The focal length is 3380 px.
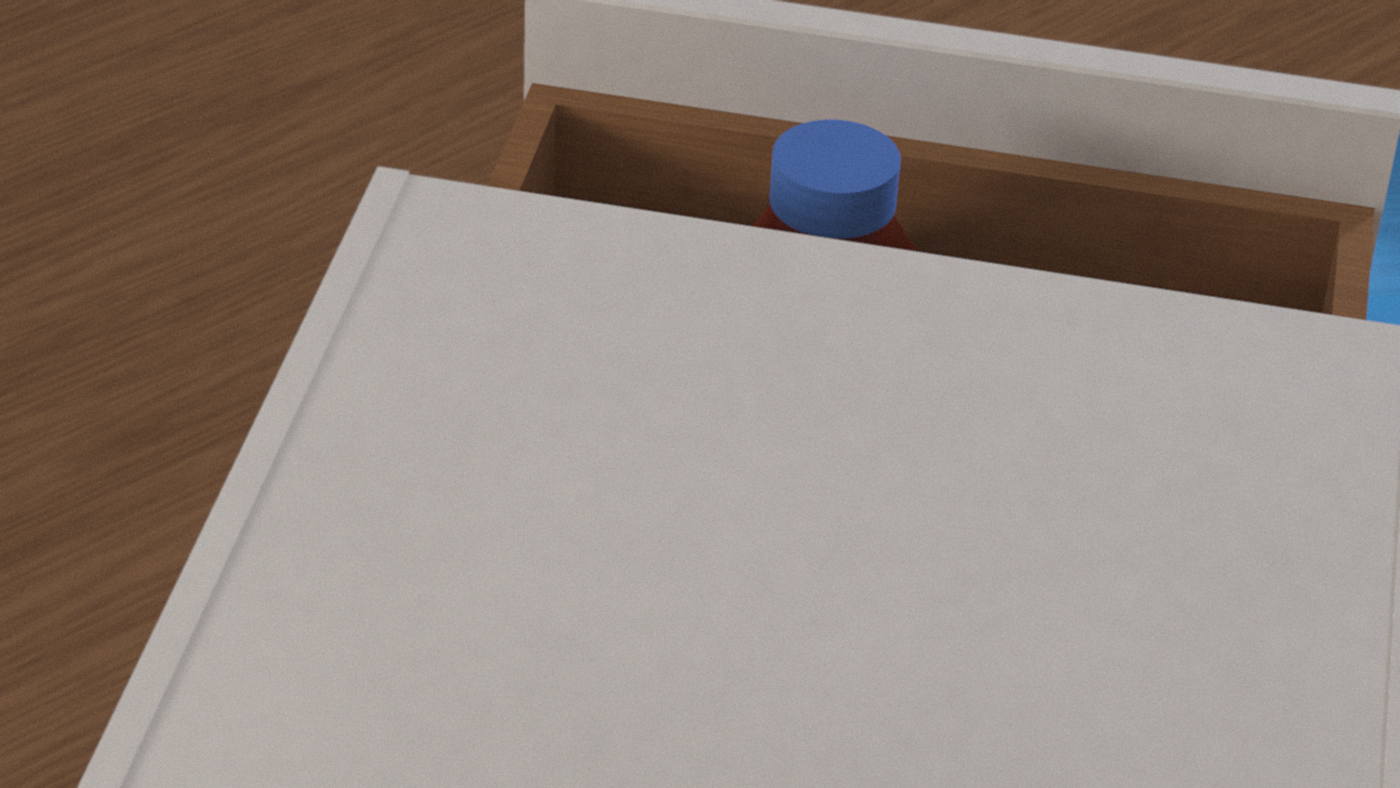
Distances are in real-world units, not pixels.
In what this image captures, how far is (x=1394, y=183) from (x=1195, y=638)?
0.663 m

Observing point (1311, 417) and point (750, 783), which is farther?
point (1311, 417)

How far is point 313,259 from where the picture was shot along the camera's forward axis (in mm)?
2704

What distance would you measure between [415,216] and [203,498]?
1.757 m

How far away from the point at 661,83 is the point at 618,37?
0.64 inches

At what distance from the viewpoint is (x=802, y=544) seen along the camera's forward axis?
0.665 m

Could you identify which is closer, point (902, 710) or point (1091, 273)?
point (902, 710)

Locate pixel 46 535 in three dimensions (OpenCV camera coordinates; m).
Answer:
(-0.470, 0.102, 2.433)

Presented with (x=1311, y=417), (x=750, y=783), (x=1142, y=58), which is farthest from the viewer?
(x=1142, y=58)

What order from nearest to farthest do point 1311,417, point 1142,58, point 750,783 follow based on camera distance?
point 750,783 → point 1311,417 → point 1142,58

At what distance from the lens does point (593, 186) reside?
0.860 metres

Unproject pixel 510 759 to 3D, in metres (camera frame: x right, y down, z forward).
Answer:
(-0.034, 0.067, 0.616)

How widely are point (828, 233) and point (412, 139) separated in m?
2.079

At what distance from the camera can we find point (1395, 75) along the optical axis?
2982 millimetres

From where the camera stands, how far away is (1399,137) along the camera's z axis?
1276 mm

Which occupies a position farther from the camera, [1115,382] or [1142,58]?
[1142,58]

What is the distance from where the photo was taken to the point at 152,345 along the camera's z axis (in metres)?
2.609

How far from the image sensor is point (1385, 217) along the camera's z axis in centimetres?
127.6

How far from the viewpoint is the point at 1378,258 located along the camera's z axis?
1271 millimetres

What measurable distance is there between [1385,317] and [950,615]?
2.089ft

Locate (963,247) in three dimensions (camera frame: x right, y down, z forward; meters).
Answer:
(0.066, -0.037, 0.849)

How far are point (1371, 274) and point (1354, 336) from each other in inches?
21.83

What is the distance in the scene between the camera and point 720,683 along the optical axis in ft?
2.079
